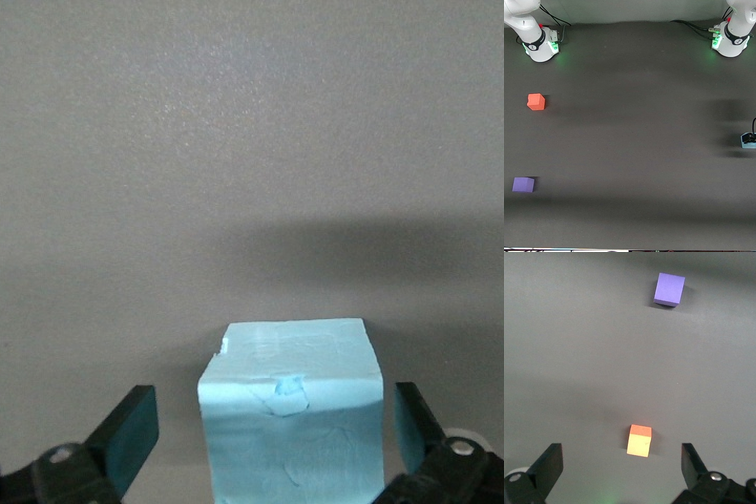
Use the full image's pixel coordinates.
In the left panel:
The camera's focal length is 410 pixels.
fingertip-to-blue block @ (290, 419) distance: 0.03 m
